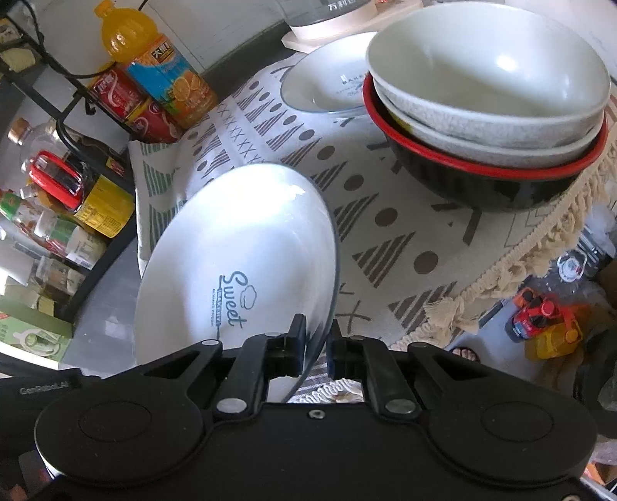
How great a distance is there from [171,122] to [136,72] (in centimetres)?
11.9

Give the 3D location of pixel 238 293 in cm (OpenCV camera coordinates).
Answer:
(-5.5, 2.7, 19.8)

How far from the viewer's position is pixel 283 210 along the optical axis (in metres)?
0.191

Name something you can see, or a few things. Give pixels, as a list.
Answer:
- black rack (61, 127)

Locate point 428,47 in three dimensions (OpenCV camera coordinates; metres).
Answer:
(0.083, -0.153, 0.159)

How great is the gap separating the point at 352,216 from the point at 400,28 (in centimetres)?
15.2

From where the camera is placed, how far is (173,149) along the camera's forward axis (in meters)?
0.403

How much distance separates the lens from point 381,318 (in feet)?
0.605

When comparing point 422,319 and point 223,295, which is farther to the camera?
point 223,295

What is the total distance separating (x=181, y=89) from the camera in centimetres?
35.5

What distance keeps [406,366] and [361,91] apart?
0.293 meters

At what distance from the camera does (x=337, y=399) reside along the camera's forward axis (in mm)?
178

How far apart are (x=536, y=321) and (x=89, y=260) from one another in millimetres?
943

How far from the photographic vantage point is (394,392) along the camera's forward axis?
6.1 centimetres

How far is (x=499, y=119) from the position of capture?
0.293 feet

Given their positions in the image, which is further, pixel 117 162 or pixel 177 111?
pixel 177 111

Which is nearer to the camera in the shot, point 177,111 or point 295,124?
point 295,124

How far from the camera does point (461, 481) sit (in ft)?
0.109
